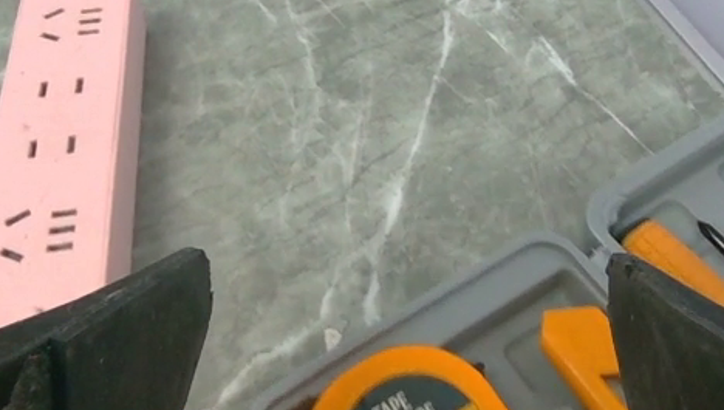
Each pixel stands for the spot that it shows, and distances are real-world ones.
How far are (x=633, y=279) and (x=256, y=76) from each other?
210mm

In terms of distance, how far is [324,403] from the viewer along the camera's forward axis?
191 mm

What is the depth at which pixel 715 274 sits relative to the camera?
213mm

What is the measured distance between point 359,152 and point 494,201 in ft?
0.189

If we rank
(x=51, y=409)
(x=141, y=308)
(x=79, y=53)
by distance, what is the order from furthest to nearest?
(x=79, y=53), (x=141, y=308), (x=51, y=409)

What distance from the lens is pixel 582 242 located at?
229 mm

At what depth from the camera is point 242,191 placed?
26.4cm

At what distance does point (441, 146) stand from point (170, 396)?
0.552 feet

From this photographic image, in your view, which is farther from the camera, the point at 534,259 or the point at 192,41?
the point at 192,41

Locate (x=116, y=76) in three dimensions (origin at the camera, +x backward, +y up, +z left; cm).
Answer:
(-26.1, 4.9, 9.1)

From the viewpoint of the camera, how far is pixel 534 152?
0.270 metres

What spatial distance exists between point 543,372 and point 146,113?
7.42 inches

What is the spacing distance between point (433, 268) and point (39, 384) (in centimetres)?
16.7

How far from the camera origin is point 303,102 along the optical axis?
0.288 m

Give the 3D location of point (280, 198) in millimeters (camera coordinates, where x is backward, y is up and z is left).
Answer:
(-262, 3, 30)

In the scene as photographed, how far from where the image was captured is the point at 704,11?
0.336 metres

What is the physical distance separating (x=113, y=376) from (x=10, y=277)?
127 mm

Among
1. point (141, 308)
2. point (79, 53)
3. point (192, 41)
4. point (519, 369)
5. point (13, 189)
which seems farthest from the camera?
point (192, 41)

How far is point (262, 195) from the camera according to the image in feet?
0.862

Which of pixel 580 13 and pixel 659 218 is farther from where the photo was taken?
pixel 580 13

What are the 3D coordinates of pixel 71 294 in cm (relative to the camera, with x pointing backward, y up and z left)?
(-21.2, -2.7, 8.6)

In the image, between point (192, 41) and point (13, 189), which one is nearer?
point (13, 189)

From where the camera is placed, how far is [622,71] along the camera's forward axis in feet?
0.960
